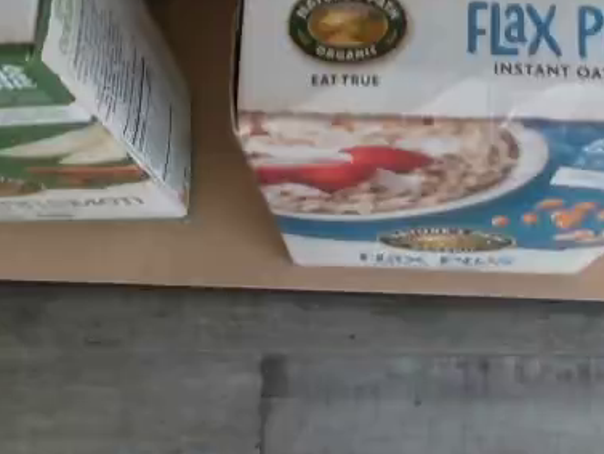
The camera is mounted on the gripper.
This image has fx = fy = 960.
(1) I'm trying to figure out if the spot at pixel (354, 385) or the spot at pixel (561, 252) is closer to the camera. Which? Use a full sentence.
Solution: The spot at pixel (354, 385) and the spot at pixel (561, 252) differ in depth, and the closer of them is the spot at pixel (561, 252).
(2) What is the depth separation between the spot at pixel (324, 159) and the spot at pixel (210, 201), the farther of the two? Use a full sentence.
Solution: The front-to-back separation from the spot at pixel (324, 159) back to the spot at pixel (210, 201) is 177 millimeters.
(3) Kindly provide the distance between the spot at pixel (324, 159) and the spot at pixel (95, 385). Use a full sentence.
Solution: The vector from the spot at pixel (324, 159) to the spot at pixel (95, 385) has a length of 292 millimeters.
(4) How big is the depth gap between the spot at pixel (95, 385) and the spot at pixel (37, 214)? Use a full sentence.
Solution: The offset in depth of the spot at pixel (95, 385) relative to the spot at pixel (37, 214) is 98 millimeters.
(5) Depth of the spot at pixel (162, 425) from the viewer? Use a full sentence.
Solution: The camera's distance to the spot at pixel (162, 425) comes out to 504 millimeters.
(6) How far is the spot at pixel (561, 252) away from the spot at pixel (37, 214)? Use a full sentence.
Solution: The straight-line distance between the spot at pixel (561, 252) and the spot at pixel (37, 214) is 215 millimeters.
